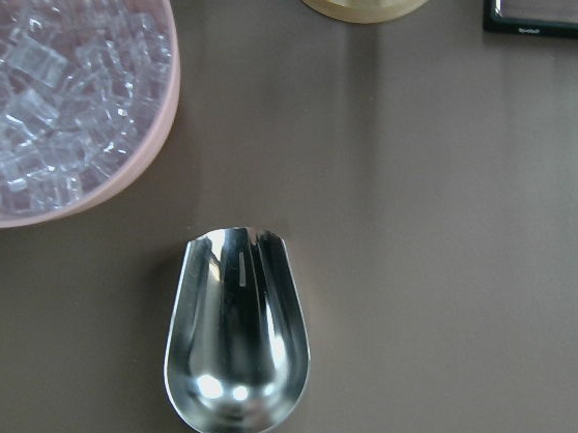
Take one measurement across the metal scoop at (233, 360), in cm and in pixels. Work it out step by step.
Physical span ≈ 9.6 cm
Edge pixels: (167, 348), (306, 374)
Span in the image = sqrt((306 - 167)^2 + (374 - 348)^2) = 141 px
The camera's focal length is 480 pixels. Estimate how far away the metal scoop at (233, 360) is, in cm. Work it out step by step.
Depth = focal length * physical span / span in the image = 480 * 9.6 / 141 = 32.7 cm
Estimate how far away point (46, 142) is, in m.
0.30
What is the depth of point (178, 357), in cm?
32.5
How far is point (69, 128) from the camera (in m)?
0.31
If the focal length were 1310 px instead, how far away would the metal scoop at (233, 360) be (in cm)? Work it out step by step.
Depth = focal length * physical span / span in the image = 1310 * 9.6 / 141 = 89.2 cm
